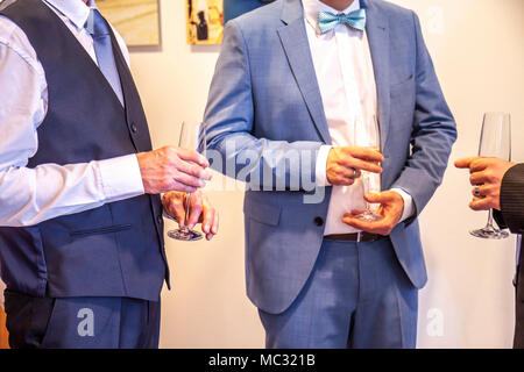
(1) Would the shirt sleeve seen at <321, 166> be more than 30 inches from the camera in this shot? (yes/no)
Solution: Yes
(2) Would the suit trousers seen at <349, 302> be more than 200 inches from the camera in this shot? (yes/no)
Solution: No
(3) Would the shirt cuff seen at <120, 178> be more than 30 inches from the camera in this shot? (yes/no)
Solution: Yes
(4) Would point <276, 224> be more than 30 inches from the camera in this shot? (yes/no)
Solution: Yes
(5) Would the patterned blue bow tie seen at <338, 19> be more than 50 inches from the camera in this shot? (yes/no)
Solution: Yes
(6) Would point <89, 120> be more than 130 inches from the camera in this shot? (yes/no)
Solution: No
